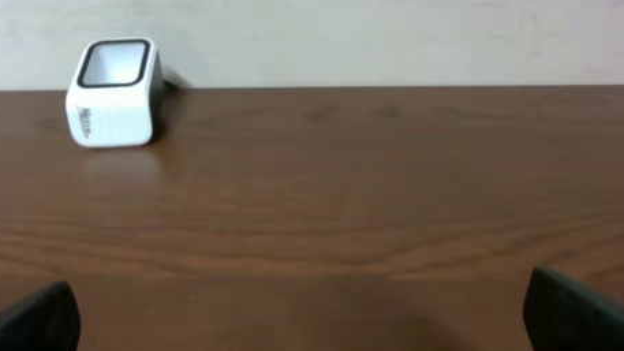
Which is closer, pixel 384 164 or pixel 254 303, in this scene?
pixel 254 303

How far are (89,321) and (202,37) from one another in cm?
39.4

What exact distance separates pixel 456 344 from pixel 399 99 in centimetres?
35.6

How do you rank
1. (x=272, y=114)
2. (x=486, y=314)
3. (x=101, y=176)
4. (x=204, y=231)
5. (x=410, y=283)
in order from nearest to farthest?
(x=486, y=314)
(x=410, y=283)
(x=204, y=231)
(x=101, y=176)
(x=272, y=114)

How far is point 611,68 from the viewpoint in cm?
59.5

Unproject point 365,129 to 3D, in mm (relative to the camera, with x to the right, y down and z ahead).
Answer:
(60, -53, 503)

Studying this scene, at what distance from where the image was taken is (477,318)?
0.959 ft

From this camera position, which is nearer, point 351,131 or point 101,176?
point 101,176

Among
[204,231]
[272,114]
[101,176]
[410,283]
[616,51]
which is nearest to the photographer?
[410,283]

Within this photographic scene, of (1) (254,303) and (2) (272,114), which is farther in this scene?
(2) (272,114)

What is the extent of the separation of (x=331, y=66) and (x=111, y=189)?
1.060 ft

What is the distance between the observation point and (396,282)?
318 millimetres

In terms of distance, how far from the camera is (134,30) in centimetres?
56.2

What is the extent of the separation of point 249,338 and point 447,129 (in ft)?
1.087

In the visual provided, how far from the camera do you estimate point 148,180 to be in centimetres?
41.9

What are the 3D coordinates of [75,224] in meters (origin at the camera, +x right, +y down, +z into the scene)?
(-0.200, 0.042, 0.368)

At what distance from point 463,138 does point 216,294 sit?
0.314 metres

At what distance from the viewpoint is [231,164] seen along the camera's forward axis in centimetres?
44.4

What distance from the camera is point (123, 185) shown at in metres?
0.415

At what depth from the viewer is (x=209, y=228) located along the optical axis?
0.363 meters

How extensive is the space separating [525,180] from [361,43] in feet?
0.890

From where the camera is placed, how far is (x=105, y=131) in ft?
1.501

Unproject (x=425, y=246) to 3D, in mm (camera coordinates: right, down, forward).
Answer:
(86, 54, 347)
